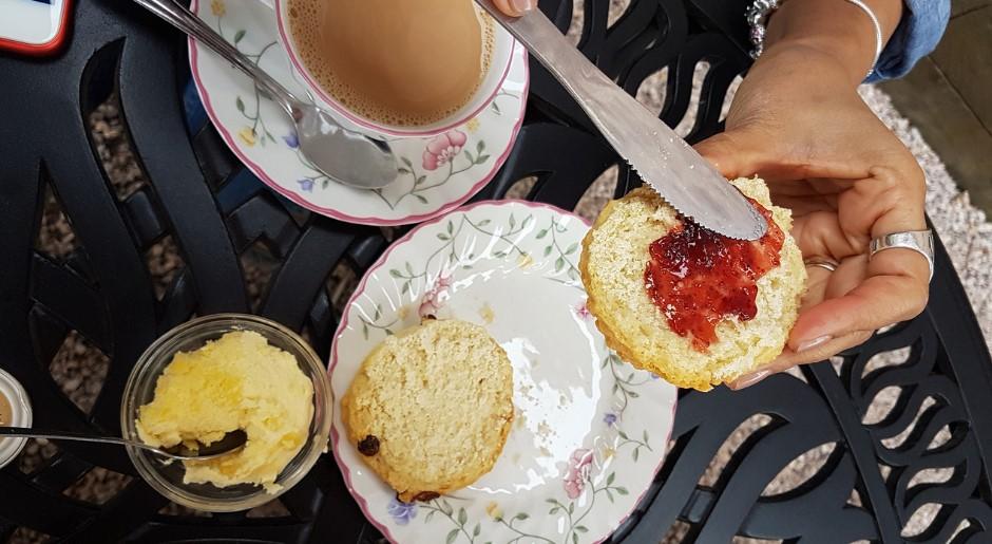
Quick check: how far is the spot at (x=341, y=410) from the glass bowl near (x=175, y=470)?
6.7 cm
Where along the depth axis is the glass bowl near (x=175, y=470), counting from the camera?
40.9 cm
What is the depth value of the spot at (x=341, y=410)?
43.4 cm
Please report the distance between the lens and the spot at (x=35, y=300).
40.7 cm
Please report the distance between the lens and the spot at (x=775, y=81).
44.5 cm
